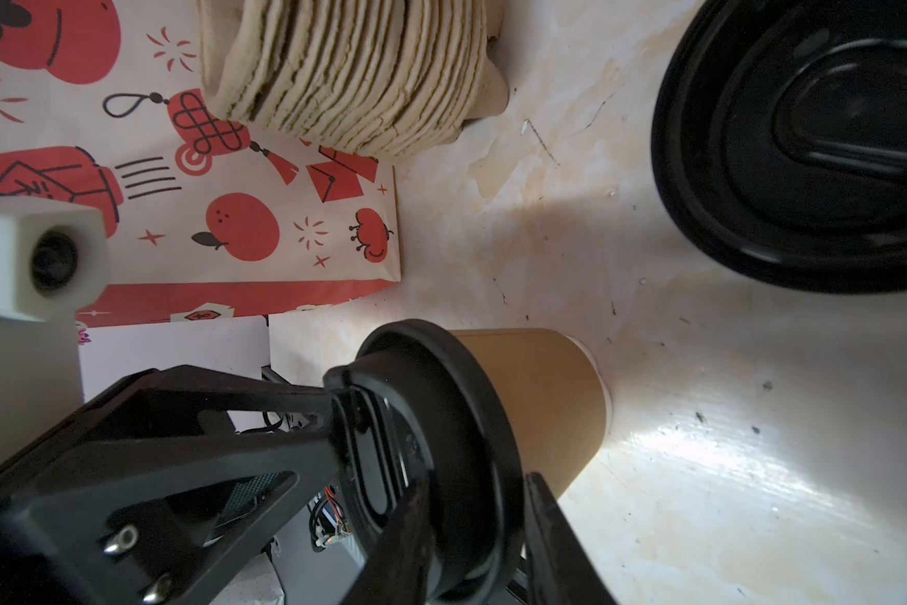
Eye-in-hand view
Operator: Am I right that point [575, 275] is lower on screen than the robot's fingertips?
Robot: no
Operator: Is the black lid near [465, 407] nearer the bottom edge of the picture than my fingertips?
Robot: no
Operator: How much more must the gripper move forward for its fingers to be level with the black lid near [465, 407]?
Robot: 0.5 inches
